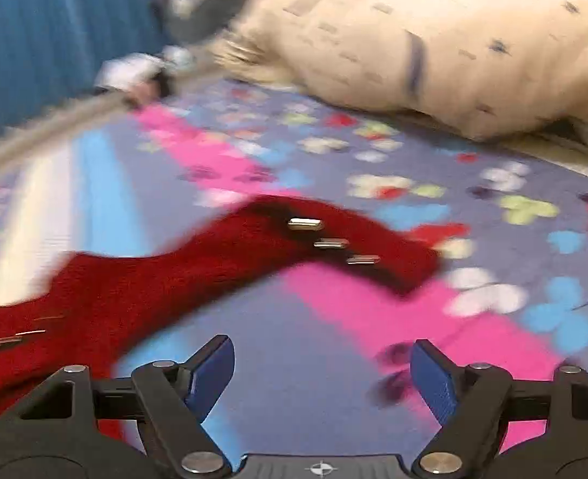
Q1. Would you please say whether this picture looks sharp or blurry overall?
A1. Rather blurry overall

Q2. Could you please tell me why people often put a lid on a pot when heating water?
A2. A lid keeps heat in, so the water boils faster and uses less energy.

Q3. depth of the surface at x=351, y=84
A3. 75.5cm

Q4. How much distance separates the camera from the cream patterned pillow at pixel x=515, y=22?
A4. 42.3cm

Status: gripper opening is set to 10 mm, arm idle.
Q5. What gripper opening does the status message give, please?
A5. 10 mm

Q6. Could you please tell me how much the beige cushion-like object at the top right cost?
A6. Sorry, the photo can't tell

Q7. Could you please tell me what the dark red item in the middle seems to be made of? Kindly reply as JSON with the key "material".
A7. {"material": "fabric"}

